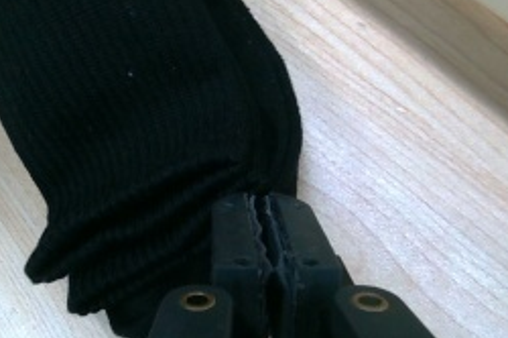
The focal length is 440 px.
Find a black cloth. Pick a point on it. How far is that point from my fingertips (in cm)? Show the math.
Where the fingertips would meet: pixel (255, 227), depth ≈ 11.2 cm
Black cloth: pixel (114, 47), depth ≈ 11.2 cm
Forward = object depth - fingertip depth = 11.2 - 11.2 = 0.0 cm
Right of the fingertips ≈ -3.6 cm
Down from the fingertips ≈ -4.6 cm
Total distance = sqrt(forward^2 + right^2 + down^2) = sqrt(0.0^2 + (-3.6)^2 + (-4.6)^2) = 5.8 cm
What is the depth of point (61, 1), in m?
0.111
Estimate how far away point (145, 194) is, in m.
0.106
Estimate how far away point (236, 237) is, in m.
0.081
